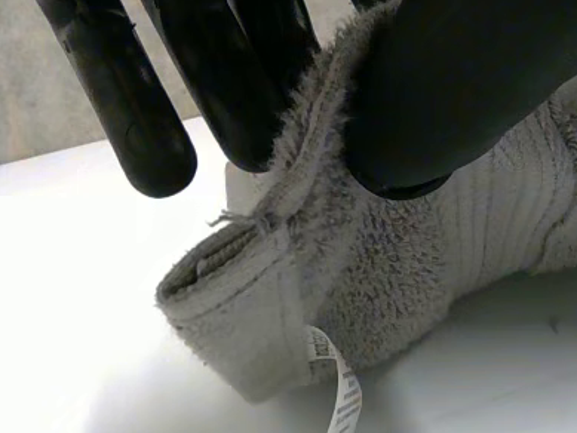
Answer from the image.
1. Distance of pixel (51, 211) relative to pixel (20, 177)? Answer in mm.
127 mm.
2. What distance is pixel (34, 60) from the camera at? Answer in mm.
631 mm.
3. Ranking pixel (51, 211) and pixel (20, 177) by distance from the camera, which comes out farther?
Pixel (20, 177).
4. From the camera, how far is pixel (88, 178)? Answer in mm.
562 mm.
